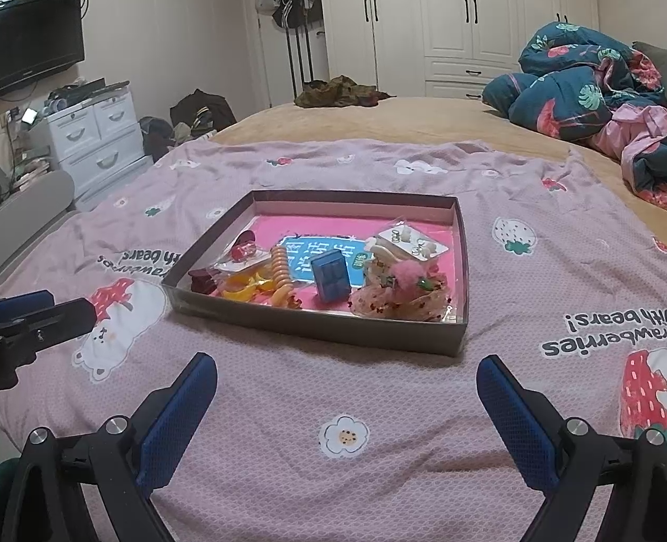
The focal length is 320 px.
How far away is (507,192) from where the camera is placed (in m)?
0.47

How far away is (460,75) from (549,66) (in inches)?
59.26

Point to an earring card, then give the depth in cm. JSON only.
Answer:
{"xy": [413, 242], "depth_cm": 31.1}

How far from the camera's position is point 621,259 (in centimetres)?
28.9

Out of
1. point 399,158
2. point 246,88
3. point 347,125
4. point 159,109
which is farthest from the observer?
point 246,88

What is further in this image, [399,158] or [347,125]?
[347,125]

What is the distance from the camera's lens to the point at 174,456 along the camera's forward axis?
0.236ft

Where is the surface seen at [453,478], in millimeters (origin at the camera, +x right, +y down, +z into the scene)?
(74, 132, 163)

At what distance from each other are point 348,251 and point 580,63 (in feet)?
3.83

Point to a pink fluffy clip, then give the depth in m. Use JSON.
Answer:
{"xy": [405, 277], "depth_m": 0.255}

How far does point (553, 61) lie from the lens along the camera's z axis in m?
0.82

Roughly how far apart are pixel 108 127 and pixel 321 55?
7.801 feet

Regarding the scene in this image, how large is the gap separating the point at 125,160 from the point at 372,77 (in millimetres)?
1991

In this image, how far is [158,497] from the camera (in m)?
0.16

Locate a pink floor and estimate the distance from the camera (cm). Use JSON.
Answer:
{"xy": [335, 226], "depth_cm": 43.6}

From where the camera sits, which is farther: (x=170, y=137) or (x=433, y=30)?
(x=433, y=30)

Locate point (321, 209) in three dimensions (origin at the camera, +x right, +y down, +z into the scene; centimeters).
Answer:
(-1.7, -8.9, 46.2)

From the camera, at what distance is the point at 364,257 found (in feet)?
1.22

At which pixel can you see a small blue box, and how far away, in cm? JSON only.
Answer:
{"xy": [330, 274], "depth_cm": 30.5}

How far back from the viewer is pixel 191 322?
316 millimetres

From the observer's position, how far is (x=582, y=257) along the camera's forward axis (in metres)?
0.31

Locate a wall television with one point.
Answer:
(22, 48)

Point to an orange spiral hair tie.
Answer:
[280,274]
